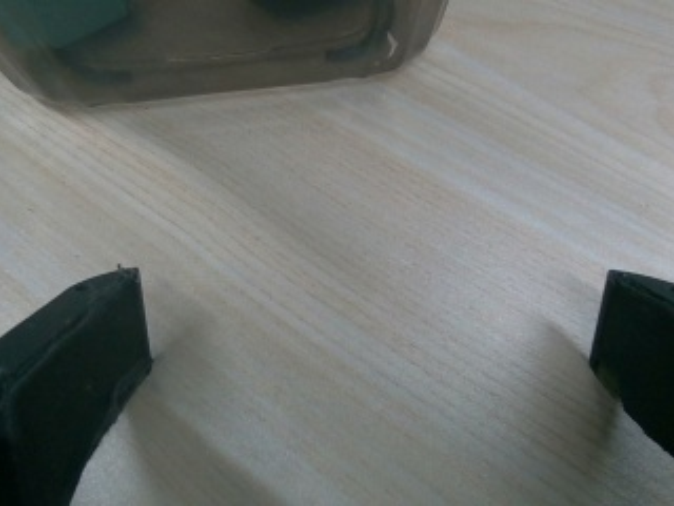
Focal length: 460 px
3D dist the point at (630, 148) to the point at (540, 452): 8.6 cm
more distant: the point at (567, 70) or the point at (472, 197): the point at (567, 70)
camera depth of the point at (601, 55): 14.1 cm
